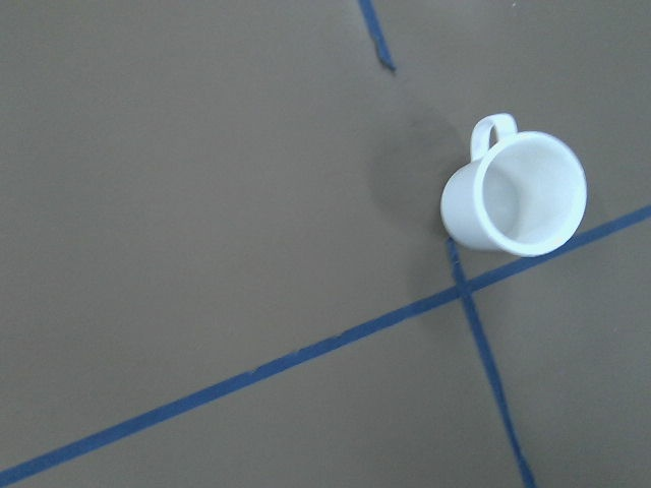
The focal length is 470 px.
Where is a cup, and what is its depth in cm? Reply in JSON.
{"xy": [516, 198], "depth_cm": 35.3}
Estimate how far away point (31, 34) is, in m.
0.324
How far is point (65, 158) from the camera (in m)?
0.322
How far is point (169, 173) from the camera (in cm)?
33.1
